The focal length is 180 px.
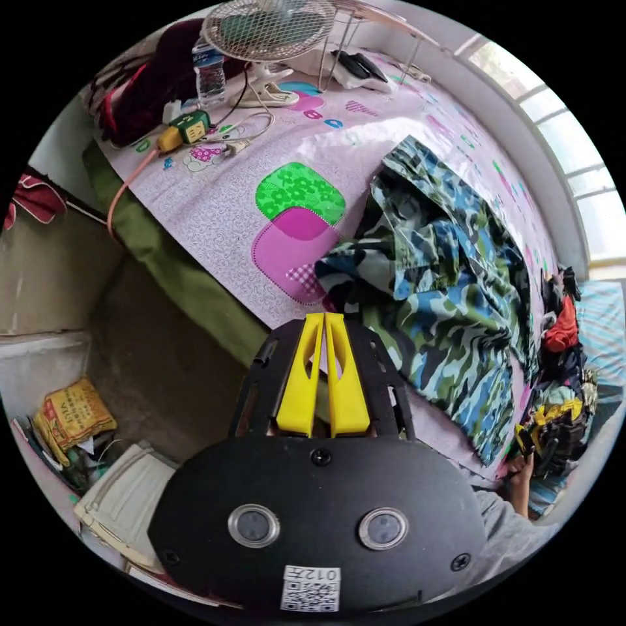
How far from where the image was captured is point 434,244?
0.790 feet

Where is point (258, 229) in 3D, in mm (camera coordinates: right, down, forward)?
(-77, -116, 218)

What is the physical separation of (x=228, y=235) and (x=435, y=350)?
1.175ft

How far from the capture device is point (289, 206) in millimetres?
226

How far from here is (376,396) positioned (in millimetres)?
70

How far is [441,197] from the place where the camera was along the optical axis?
0.277 metres

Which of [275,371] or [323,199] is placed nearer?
[275,371]

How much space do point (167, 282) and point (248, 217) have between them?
14.1 centimetres

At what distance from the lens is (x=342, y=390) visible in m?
0.073

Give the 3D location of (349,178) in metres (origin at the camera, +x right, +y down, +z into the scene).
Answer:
(0.053, -0.228, 0.247)

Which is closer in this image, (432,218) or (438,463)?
(438,463)

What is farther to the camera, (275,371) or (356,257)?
(356,257)

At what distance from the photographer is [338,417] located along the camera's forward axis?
64 mm

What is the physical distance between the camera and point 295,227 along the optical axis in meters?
0.229

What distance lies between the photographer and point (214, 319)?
212 millimetres

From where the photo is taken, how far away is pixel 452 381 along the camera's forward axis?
10.86 inches

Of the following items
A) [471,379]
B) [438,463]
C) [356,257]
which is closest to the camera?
[438,463]

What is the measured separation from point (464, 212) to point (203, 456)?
513 mm

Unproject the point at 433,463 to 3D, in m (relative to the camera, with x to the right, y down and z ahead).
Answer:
(0.038, 0.048, 0.040)

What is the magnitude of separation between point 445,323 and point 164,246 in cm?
44.5

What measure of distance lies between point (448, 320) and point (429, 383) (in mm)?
108

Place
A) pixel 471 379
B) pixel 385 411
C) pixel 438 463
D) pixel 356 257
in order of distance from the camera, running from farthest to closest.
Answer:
pixel 471 379, pixel 356 257, pixel 385 411, pixel 438 463

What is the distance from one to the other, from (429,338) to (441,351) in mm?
42
